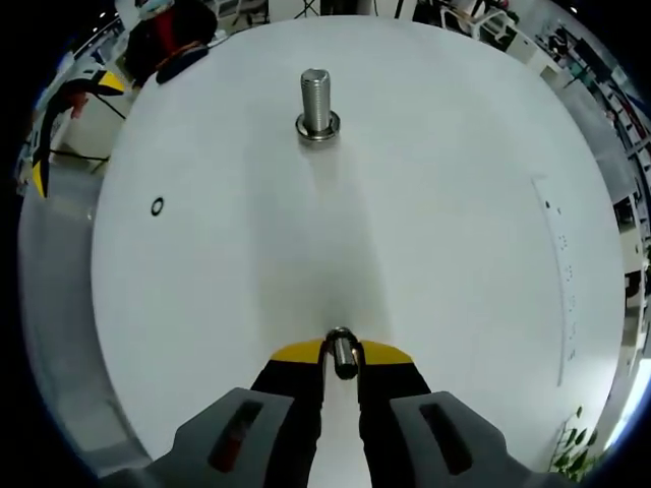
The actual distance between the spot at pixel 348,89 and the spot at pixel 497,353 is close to 29.6 centimetres.
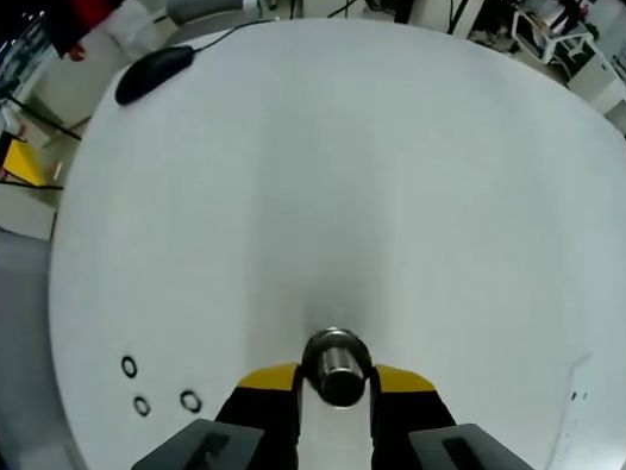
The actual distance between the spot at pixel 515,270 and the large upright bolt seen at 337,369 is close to 16.8 centimetres.
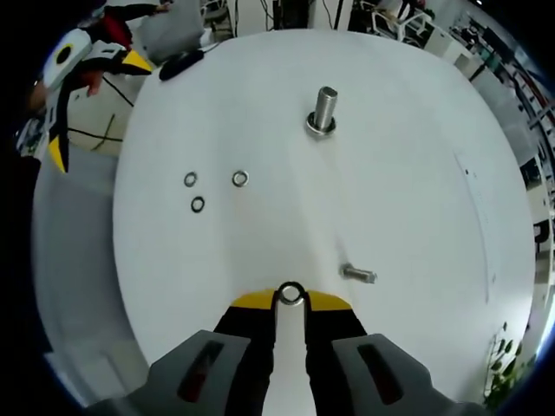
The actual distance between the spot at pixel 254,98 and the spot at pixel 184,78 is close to 19.0 centimetres.
